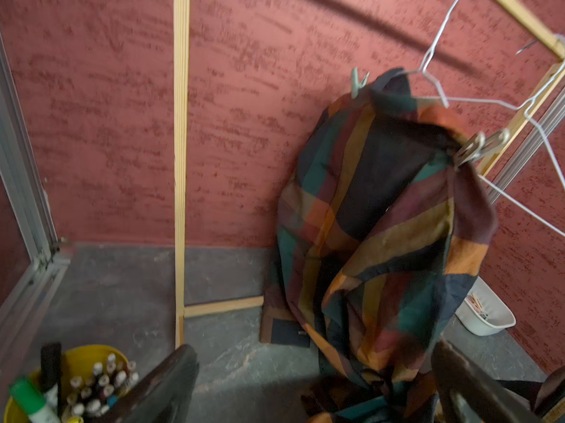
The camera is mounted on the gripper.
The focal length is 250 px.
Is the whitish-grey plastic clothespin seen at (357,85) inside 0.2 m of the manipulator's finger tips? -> No
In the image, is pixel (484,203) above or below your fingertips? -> Above
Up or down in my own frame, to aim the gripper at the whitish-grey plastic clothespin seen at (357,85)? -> Up
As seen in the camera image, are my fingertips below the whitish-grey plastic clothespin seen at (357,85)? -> Yes
